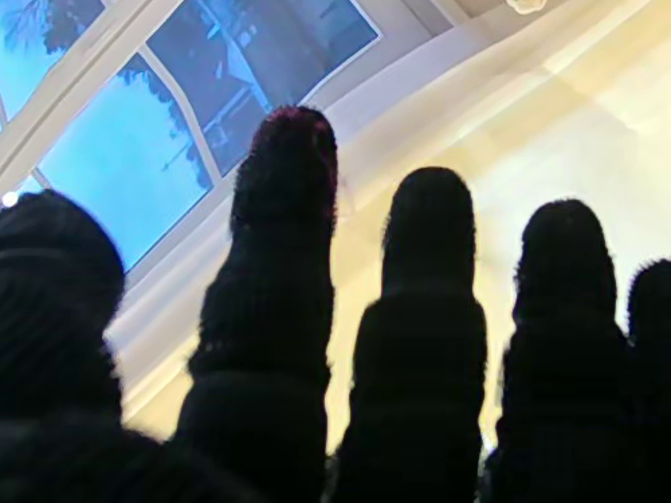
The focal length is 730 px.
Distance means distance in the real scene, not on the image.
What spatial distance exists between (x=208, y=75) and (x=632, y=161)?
427 mm

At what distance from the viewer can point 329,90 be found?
0.693m

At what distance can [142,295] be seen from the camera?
752 millimetres

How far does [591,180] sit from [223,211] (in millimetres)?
346

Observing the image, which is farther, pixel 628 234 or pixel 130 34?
pixel 130 34

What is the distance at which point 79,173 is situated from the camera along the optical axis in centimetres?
81.9

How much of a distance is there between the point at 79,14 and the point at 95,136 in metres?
0.161

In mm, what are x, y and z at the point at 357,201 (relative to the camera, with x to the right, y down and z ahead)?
(21, -46, 658)

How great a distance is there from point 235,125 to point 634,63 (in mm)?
377

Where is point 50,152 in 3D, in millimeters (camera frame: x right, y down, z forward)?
(-325, -116, 847)

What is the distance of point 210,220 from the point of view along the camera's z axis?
0.729 metres

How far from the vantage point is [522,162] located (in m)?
0.628

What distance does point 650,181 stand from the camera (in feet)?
1.894

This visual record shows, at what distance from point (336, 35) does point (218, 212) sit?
0.207 meters

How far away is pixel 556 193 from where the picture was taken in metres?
0.613

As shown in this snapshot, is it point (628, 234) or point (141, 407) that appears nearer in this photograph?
point (628, 234)

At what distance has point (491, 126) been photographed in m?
0.635

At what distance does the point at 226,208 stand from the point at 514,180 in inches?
11.00

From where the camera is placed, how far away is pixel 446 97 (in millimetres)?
646

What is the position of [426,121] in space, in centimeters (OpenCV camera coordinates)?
(8.2, -11.8, 65.1)
